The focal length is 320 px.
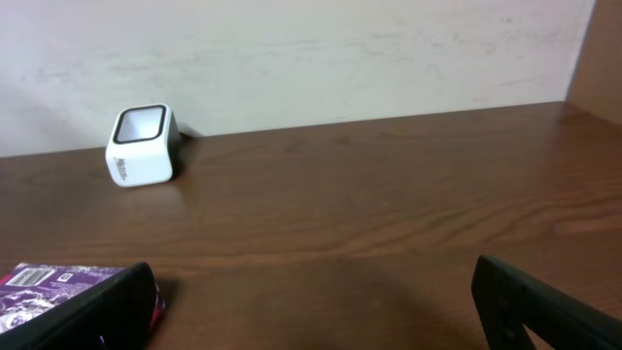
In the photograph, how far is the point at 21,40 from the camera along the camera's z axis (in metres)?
0.498

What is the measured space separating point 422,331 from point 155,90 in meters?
0.544

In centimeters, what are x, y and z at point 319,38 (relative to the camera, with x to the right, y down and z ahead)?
(1.9, -22.7, 52.7)

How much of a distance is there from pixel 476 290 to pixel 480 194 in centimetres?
34.1

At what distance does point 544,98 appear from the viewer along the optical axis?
0.613m

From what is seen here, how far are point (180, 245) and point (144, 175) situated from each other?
159 mm

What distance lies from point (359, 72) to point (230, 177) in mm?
292

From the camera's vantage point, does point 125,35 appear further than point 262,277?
Yes

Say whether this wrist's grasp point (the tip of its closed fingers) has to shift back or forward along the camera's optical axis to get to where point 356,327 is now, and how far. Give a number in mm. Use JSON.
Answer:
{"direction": "forward", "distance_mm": 162}

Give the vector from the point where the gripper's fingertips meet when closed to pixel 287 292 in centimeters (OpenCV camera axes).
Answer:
(-1.9, 7.5, 19.6)

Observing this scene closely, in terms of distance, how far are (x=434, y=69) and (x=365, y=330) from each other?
482 mm

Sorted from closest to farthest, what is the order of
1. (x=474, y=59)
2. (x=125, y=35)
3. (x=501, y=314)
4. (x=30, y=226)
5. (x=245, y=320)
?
(x=501, y=314)
(x=245, y=320)
(x=30, y=226)
(x=125, y=35)
(x=474, y=59)

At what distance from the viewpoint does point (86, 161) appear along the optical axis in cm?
56.0

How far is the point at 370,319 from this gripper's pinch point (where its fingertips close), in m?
0.195

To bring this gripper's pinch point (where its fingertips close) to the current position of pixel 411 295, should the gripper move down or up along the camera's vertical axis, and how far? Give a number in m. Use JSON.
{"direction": "down", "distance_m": 0.072}

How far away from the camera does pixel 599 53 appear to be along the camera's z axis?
0.537 meters

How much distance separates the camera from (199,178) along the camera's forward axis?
1.570ft

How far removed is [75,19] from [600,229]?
74.9cm

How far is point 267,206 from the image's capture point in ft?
1.328

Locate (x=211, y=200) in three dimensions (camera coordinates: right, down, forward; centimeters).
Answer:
(-13.1, 3.7, 42.6)

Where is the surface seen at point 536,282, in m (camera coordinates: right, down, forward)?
(0.053, 0.025, 0.072)

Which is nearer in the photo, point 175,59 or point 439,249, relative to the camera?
point 439,249

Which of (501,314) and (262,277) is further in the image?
(262,277)

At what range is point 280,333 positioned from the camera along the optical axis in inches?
10.12

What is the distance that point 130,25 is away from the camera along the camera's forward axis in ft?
1.631

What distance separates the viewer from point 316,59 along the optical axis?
21.46 inches

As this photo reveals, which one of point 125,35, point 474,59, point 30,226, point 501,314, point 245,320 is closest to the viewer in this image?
point 501,314
